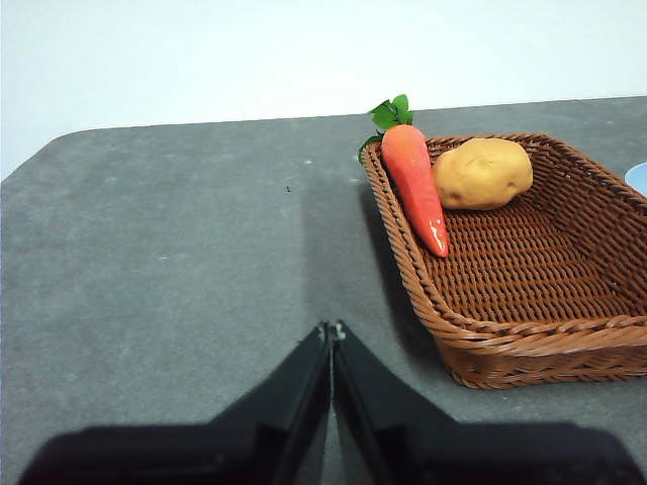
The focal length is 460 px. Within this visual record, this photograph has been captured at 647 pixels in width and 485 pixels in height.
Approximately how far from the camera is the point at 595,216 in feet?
1.194

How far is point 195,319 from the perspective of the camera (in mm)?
324

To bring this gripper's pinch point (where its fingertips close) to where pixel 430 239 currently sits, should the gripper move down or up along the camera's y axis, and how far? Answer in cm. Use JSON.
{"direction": "up", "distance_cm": 2.9}

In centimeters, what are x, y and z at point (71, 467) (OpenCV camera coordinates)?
(-2.9, 2.5, 5.1)

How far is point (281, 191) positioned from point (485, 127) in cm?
34.6

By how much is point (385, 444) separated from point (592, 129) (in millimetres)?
712

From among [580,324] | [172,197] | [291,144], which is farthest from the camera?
[291,144]

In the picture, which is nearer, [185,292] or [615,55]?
[185,292]

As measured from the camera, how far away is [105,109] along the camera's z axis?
27.35 inches

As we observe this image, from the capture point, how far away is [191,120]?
0.719 metres

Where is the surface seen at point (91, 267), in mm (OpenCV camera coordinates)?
(-198, 20, 382)

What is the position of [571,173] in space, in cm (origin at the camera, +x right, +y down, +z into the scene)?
(21.0, -6.1, 40.2)

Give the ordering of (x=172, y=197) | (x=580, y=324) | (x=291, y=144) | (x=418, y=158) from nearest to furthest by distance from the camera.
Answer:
(x=580, y=324), (x=418, y=158), (x=172, y=197), (x=291, y=144)

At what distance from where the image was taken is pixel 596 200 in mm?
368

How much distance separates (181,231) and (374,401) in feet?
1.235

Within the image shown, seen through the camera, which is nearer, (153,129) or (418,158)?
(418,158)

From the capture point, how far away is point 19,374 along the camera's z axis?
0.932 feet

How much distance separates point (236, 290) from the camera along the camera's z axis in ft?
1.156

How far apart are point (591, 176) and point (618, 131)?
0.337 meters

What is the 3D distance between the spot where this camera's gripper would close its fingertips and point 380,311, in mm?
201

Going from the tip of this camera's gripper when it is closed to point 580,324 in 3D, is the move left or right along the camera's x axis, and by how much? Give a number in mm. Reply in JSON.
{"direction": "right", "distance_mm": 118}

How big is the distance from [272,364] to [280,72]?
53.1 cm

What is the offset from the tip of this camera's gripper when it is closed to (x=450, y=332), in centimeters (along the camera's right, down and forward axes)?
(5.8, 1.7, 9.2)

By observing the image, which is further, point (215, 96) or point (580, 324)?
point (215, 96)

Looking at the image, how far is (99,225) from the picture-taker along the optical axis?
441 mm

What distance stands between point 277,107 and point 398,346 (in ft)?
1.727

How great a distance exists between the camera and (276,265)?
1.252 ft
